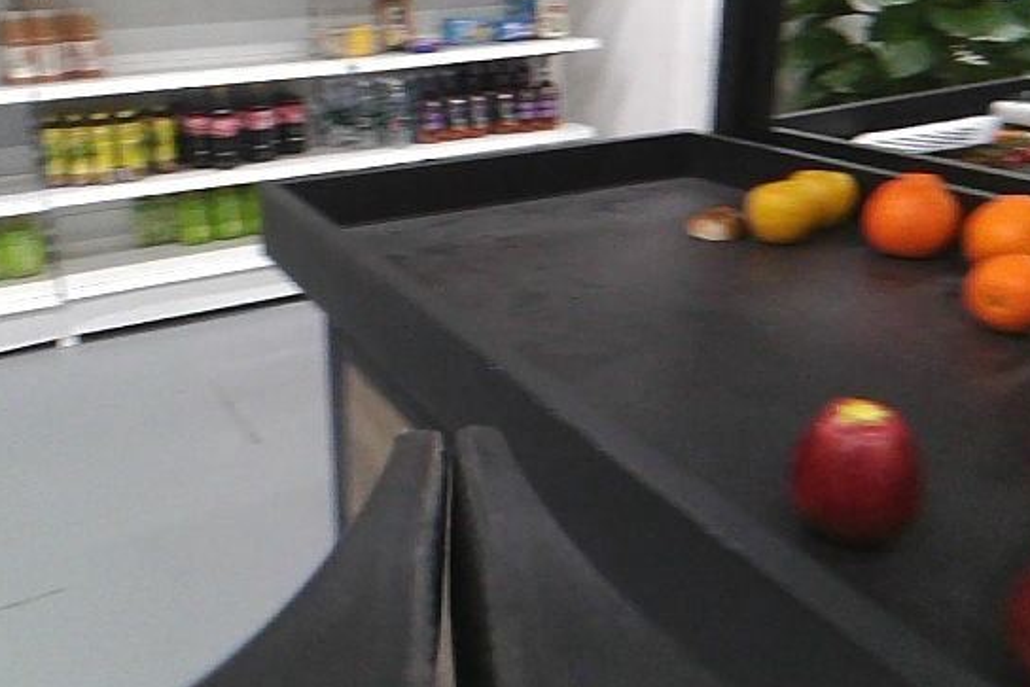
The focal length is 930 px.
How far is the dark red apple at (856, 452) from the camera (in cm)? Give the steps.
True size ~ 8.4 cm
Endpoints: (856, 398), (856, 542)
Apparent size = 542 - 398 = 144 px
Depth = focal length * true size / apparent size = 930 * 8.4 / 144 = 54.2 cm
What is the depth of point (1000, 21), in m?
2.411
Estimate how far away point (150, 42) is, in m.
2.890
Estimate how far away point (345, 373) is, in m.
1.193
